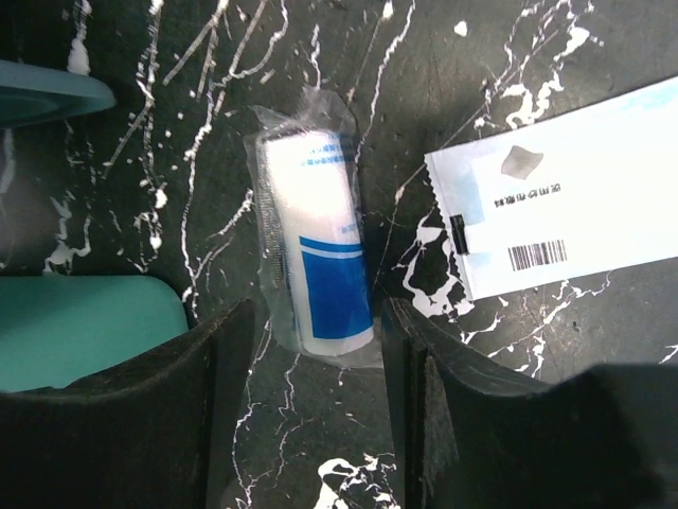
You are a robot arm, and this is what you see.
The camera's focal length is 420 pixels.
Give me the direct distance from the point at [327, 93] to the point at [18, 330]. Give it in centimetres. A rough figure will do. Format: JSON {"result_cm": 14}
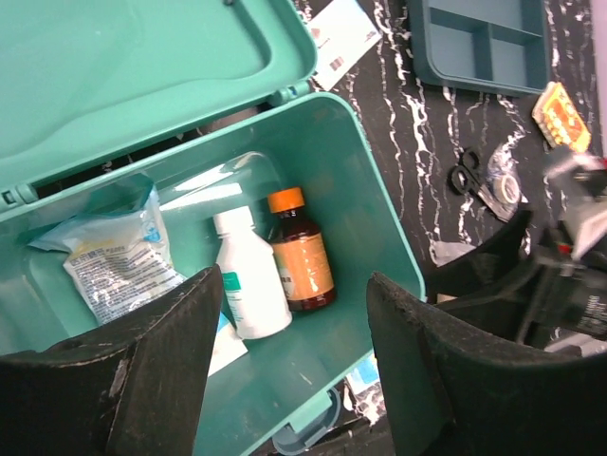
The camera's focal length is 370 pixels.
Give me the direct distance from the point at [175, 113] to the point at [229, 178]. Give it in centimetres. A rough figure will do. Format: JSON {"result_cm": 12}
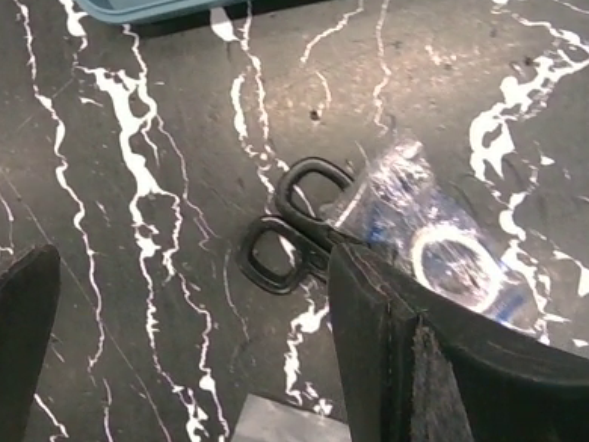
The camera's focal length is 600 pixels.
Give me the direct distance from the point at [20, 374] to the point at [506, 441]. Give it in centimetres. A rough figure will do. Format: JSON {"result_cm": 9}
